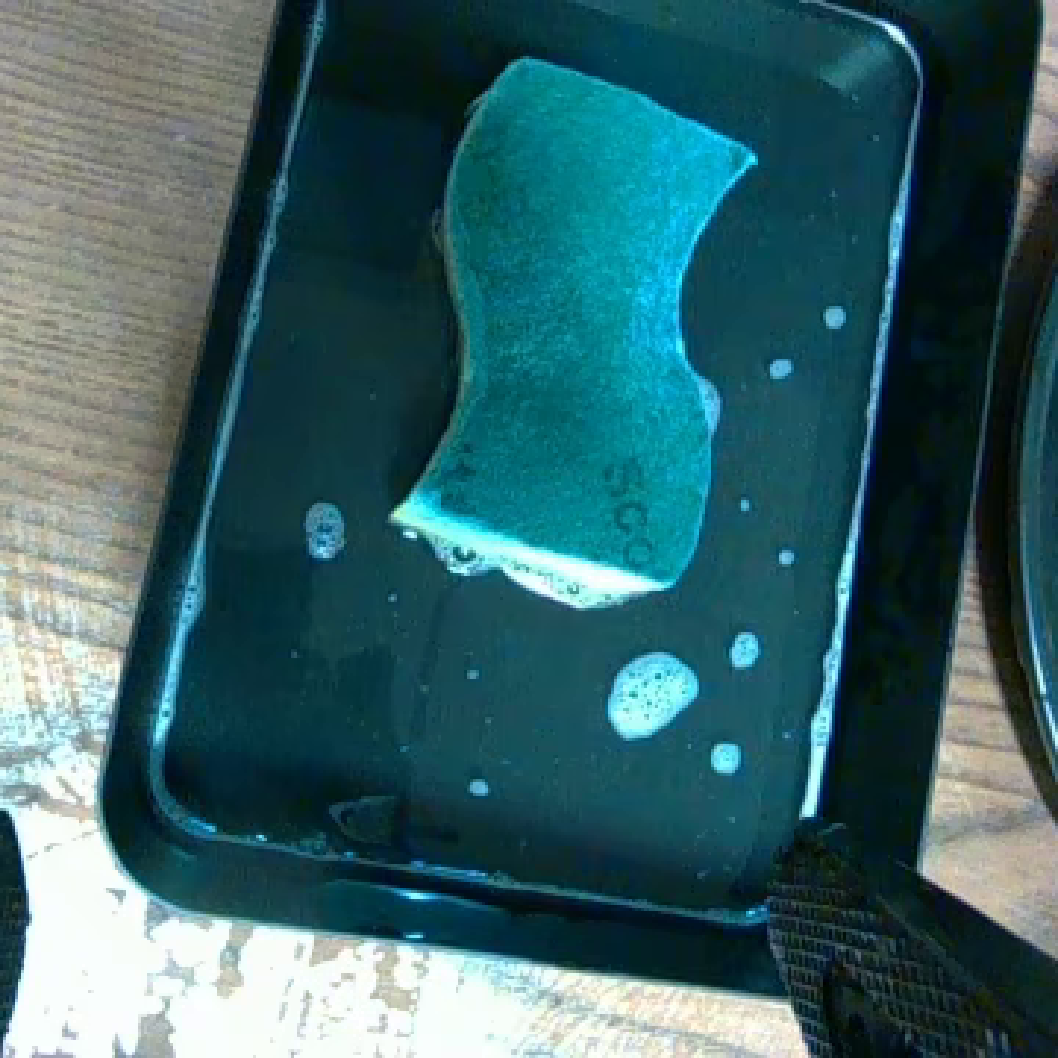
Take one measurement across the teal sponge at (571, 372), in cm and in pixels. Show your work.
Real span ≈ 12.4 cm
Edge pixels: (537, 590), (617, 86)
Span in pixels = √((617 - 537)² + (590 - 86)²) = 510 px
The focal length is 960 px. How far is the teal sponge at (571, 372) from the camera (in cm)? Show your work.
Depth = focal length × real span / span in pixels = 960 × 12.4 / 510 = 23.3 cm
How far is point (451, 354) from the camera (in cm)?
24.6
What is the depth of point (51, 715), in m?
0.229
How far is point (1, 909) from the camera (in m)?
0.094
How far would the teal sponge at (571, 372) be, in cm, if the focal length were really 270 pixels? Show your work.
Depth = focal length × real span / span in pixels = 270 × 12.4 / 510 = 6.6 cm
